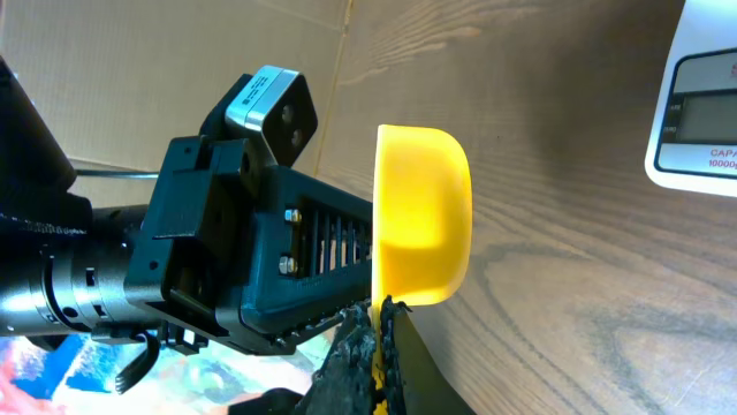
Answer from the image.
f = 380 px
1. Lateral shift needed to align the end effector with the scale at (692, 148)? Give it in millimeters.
Right 153 mm.
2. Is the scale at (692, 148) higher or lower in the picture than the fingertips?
Higher.
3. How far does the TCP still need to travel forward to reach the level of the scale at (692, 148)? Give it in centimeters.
Approximately 9.8 cm.
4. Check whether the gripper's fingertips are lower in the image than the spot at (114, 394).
No.
